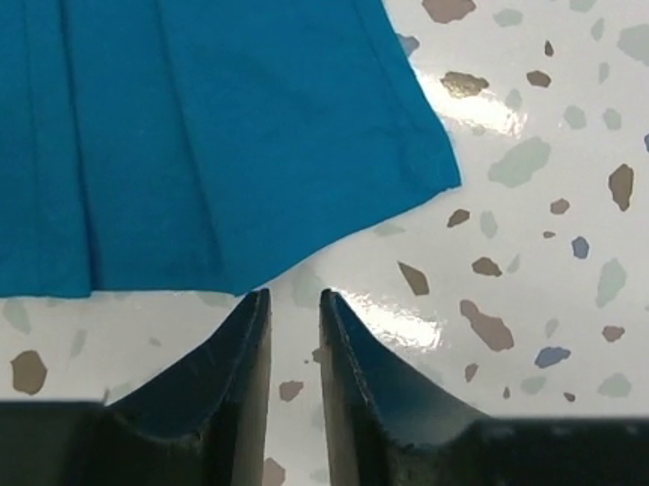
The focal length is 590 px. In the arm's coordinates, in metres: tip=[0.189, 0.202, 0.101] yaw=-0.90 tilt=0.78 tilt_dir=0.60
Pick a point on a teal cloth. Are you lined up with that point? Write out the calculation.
Teal cloth: pixel (98, 75)
Going straight down, the gripper lands at: (281, 257)
Gap right in the picture ≈ -0.069 m
Gap up in the picture ≈ 0.070 m
Picture right, in the arm's axes = (cos(yaw), sin(yaw)) = (cos(-0.90), sin(-0.90)) = (0.622, -0.783)
Picture up, in the arm's axes = (-sin(yaw), cos(yaw)) = (0.783, 0.622)
Move = gap right * picture right + gap up * picture up = -0.069 * (0.622, -0.783) + 0.070 * (0.783, 0.622) = (0.012, 0.098) m
Target = tip + move = (0.189, 0.202) + (0.012, 0.098) = (0.201, 0.300) m
Length of the move = sqrt(0.012^2 + 0.098^2) = 0.099 m
Lined up (within 0.02 m)? 0.099 >= 0.02, so no
